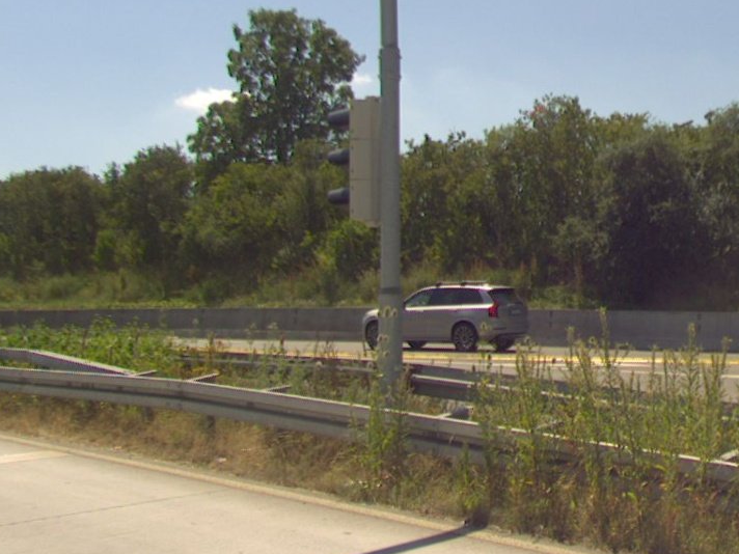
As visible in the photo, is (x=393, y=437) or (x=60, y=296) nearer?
(x=393, y=437)

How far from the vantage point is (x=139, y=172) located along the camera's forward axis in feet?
160

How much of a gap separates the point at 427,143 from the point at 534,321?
12.9 metres

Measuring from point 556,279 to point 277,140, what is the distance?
766 inches

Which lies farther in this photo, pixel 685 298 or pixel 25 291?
pixel 25 291

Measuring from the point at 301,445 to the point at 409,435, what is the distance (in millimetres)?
2580

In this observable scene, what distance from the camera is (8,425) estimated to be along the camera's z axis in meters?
13.8

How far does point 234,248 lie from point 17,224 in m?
18.3

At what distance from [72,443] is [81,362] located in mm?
3210

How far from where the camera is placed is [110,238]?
1985 inches

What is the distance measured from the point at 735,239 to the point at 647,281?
2932 mm

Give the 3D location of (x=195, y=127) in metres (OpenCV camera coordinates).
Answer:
(-7.30, -6.34, 47.79)

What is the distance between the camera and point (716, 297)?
96.0ft

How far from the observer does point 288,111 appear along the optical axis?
175 feet

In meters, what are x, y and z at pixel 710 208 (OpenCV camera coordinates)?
(10.26, -2.05, 30.05)

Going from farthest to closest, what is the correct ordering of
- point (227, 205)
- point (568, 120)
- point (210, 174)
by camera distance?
point (210, 174) → point (227, 205) → point (568, 120)

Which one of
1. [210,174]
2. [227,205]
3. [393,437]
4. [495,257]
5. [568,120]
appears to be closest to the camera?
[393,437]

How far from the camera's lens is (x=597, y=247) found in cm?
3024

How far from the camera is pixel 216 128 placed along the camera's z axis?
47475 mm

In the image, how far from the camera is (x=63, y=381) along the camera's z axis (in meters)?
13.2

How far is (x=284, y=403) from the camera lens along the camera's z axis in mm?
9630

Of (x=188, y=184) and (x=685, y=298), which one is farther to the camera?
(x=188, y=184)

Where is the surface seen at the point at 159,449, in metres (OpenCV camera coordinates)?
(-2.04, 1.69, 11.04)
